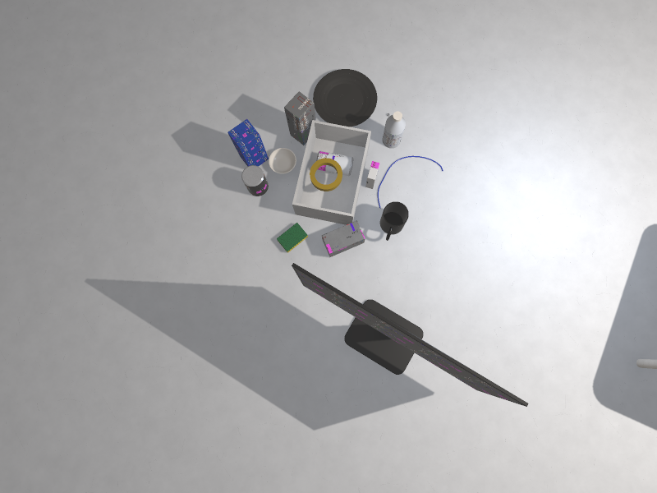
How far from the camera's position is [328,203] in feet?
5.252

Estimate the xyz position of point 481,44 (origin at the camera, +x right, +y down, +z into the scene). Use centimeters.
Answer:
(57.1, -75.2, 172.0)

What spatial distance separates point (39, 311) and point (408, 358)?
123.4 cm

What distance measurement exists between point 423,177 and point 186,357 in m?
1.002

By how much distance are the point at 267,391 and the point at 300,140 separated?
0.857m

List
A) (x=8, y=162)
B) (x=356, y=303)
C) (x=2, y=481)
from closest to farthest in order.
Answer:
(x=356, y=303), (x=2, y=481), (x=8, y=162)

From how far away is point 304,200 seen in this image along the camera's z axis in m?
1.605

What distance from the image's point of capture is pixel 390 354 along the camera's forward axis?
58.40 inches

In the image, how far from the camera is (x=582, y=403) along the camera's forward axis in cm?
145.0

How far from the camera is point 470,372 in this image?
3.247 ft

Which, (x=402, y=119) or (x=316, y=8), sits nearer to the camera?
(x=402, y=119)

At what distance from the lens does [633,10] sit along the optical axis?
5.700 feet

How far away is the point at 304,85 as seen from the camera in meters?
1.700

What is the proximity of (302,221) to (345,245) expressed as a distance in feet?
0.618

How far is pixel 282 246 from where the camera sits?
1.551m

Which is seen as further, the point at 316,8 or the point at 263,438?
the point at 316,8

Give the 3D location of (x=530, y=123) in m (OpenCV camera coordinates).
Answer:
(0.721, -0.439, 1.650)
